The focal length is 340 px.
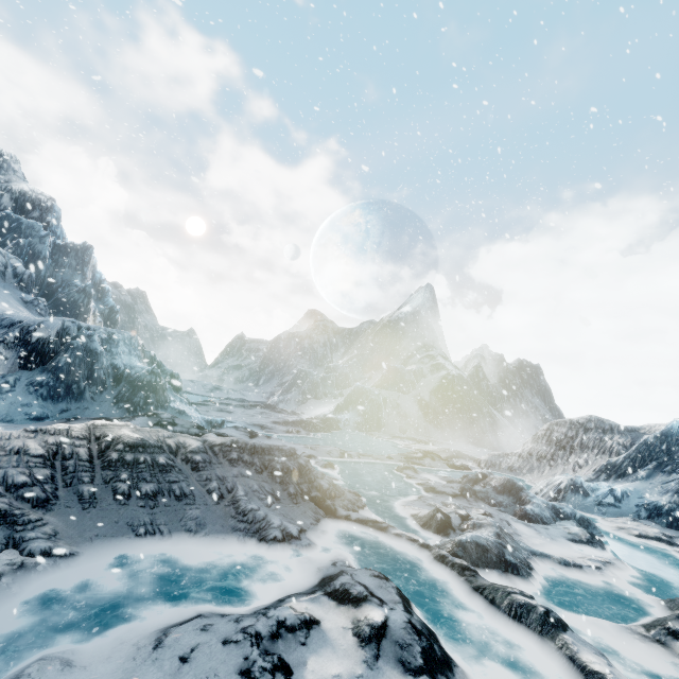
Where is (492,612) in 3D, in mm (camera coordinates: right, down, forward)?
(2644, 4712, 5855)

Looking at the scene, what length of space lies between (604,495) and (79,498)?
20.6m

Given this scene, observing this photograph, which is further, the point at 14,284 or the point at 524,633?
the point at 14,284

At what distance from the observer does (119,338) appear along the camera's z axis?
69.5ft

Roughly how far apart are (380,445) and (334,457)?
46.8 ft

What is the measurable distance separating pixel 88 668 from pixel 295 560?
3682 mm

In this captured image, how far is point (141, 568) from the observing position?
571 centimetres

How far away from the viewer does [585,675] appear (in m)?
4.56

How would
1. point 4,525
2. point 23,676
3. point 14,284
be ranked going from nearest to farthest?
point 23,676
point 4,525
point 14,284

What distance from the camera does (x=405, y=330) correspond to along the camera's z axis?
72.8 meters

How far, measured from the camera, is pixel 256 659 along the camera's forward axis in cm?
359

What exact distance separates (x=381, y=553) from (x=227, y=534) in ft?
11.8

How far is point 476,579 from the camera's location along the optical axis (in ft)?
22.2

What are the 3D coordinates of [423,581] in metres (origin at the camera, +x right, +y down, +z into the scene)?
(1.74, 5.00, 7.01)

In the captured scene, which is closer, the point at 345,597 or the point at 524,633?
the point at 345,597

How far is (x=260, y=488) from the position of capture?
29.1ft

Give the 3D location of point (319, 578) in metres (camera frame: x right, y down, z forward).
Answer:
(-0.34, 4.18, 5.94)

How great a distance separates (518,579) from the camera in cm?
730

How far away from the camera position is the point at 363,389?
47.9 meters

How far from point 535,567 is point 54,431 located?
11.8m

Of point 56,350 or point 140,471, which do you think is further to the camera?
point 56,350

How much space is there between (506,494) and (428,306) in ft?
220

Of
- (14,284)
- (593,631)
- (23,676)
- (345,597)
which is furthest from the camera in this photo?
(14,284)
